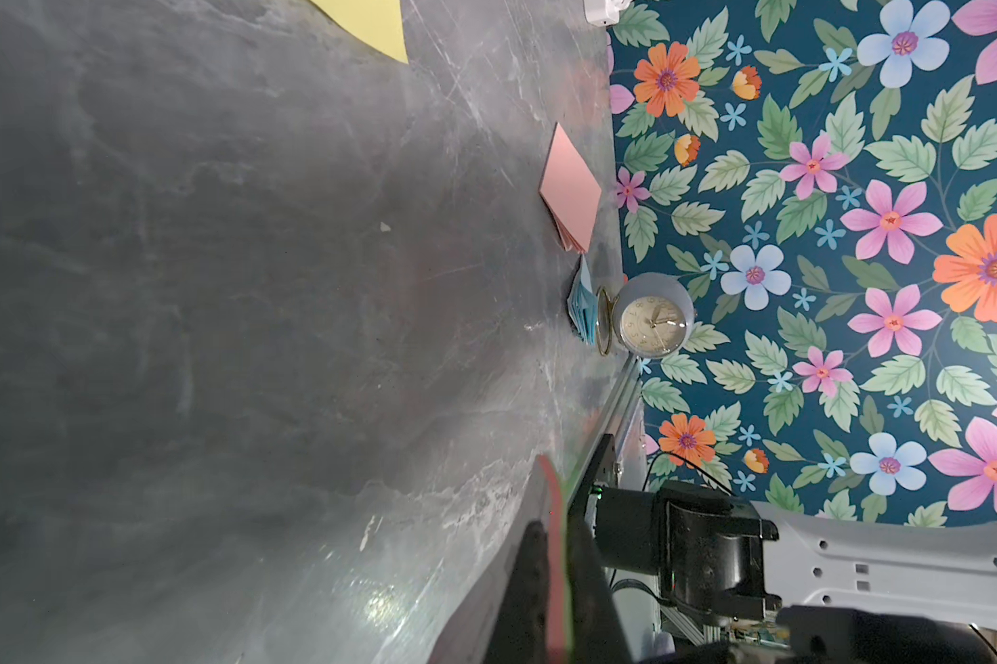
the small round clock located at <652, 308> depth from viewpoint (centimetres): 48.2
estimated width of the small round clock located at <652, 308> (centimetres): 8.4
